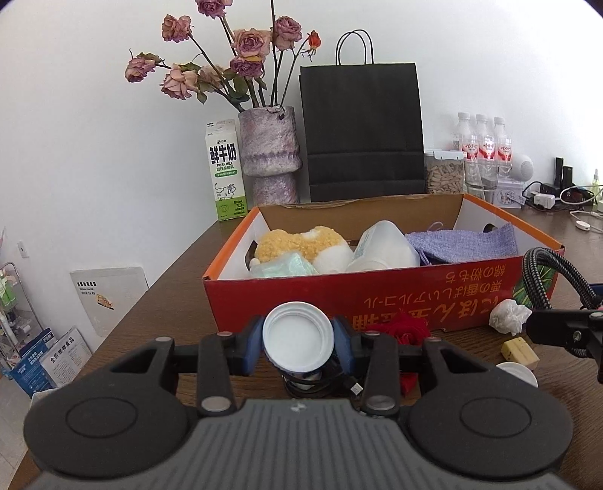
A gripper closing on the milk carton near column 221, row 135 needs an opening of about 71 millimetres.
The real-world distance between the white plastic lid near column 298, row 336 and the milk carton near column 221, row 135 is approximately 567 millimetres.
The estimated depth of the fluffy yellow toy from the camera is 295 millimetres.
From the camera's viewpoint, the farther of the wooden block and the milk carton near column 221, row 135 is the milk carton.
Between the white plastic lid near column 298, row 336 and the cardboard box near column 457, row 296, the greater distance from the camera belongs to the cardboard box.
